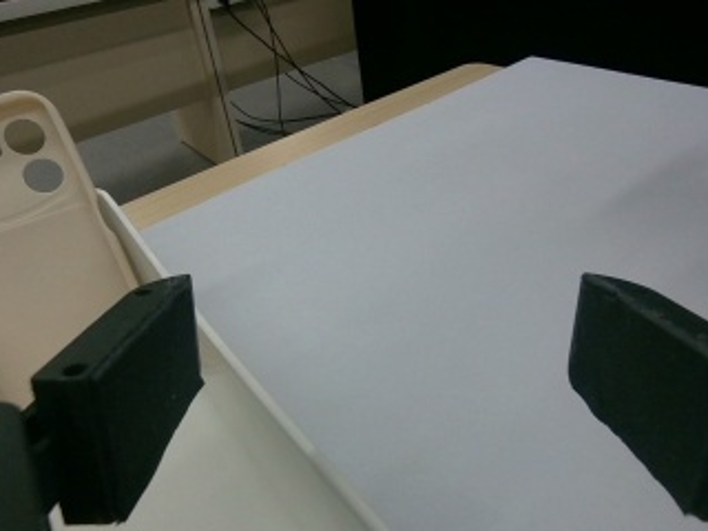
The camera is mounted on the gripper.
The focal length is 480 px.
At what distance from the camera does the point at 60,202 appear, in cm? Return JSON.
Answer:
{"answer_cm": 24.8}
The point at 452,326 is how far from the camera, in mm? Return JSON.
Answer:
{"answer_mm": 284}
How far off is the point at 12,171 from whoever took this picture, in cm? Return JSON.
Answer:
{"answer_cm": 23.6}
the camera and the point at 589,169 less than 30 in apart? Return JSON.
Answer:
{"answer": true}
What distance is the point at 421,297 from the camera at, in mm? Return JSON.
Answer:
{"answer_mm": 305}
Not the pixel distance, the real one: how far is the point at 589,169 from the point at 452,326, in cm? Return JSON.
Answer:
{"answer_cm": 22.0}
